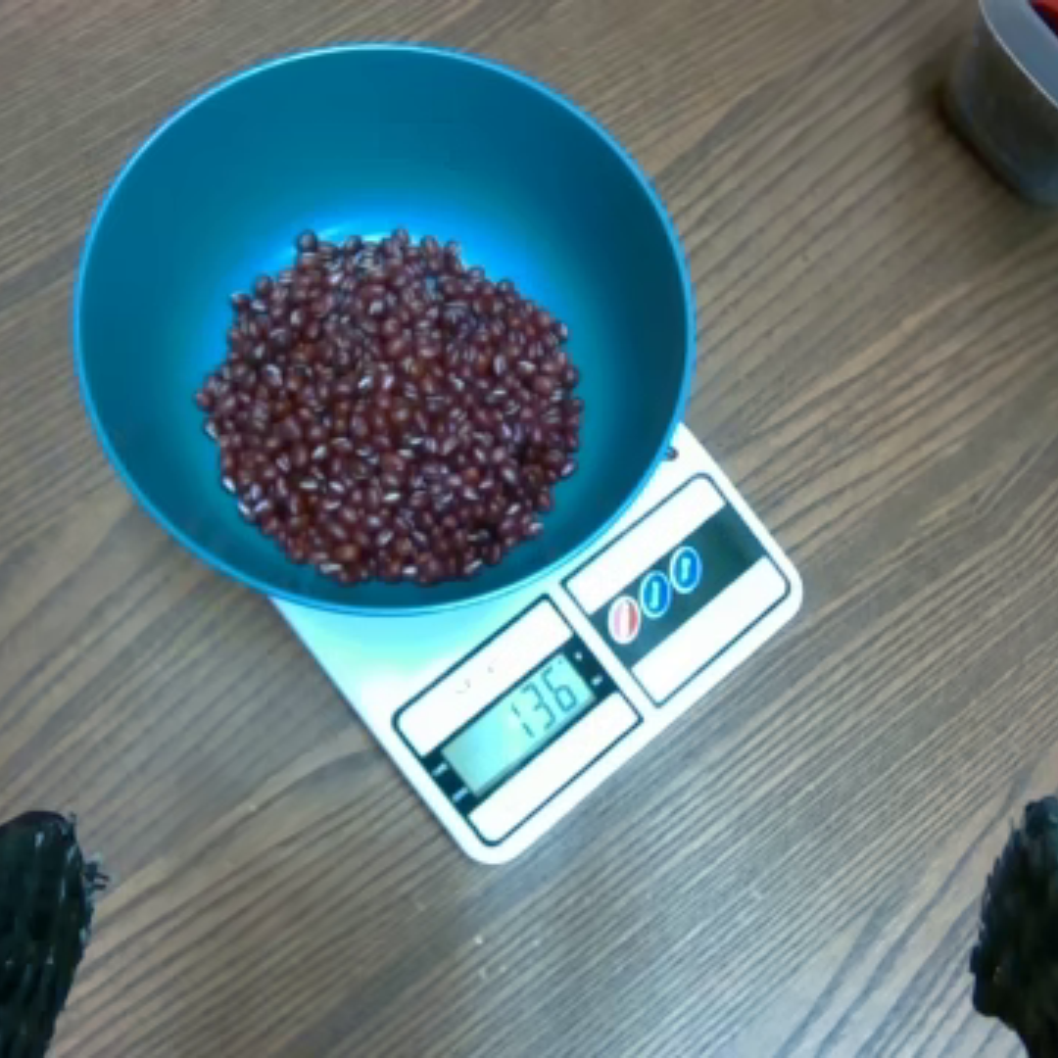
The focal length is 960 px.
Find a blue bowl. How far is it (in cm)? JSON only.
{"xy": [368, 136], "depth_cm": 30.2}
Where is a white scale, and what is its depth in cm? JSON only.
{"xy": [521, 689], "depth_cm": 32.3}
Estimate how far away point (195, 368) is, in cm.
30.3
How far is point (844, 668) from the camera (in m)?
0.36
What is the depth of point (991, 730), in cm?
35.9
